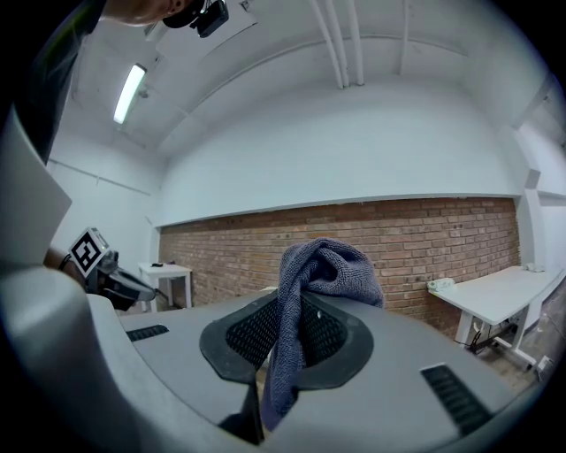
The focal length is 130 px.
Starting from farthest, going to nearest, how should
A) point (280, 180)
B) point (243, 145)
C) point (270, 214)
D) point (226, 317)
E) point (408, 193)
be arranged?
point (243, 145) > point (270, 214) > point (280, 180) > point (408, 193) > point (226, 317)

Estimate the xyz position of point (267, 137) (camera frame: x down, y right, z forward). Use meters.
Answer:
(-0.927, -0.235, 1.253)

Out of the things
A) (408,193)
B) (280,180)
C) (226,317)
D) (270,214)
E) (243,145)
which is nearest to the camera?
(226,317)

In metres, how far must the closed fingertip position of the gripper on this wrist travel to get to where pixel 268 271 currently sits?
1.105

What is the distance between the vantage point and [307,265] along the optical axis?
0.330 feet

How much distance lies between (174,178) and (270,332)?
3173 mm

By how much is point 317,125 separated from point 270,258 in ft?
4.256

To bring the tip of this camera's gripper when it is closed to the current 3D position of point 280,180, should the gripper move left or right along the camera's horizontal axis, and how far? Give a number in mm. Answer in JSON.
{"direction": "left", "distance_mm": 69}

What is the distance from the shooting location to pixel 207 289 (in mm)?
1398

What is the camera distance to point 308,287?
9.7 centimetres

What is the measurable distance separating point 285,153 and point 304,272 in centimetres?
123.6

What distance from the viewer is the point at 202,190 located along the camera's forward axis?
1.526m

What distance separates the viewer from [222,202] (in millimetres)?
1327

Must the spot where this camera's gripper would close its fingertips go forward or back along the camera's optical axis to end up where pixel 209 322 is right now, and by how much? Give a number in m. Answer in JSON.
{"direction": "back", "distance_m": 0.054}

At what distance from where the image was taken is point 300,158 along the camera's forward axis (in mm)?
1056

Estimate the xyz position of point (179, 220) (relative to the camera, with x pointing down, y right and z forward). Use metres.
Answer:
(-0.072, -1.669, 1.681)

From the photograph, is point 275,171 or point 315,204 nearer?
point 315,204

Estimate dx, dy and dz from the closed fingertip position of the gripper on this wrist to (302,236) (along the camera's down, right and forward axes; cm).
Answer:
(3.8, 11.3, 97.2)

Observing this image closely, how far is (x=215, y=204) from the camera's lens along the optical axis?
1.367 m

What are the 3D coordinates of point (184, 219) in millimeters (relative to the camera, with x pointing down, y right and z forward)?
(-80, -1491, 1607)

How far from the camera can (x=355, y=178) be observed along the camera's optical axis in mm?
863

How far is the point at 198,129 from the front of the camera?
191.4cm

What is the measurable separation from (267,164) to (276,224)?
57.0 cm

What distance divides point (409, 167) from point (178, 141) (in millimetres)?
3834

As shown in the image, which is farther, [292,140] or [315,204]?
[292,140]

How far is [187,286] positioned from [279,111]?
2.510 metres

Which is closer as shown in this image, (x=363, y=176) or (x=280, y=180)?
(x=363, y=176)
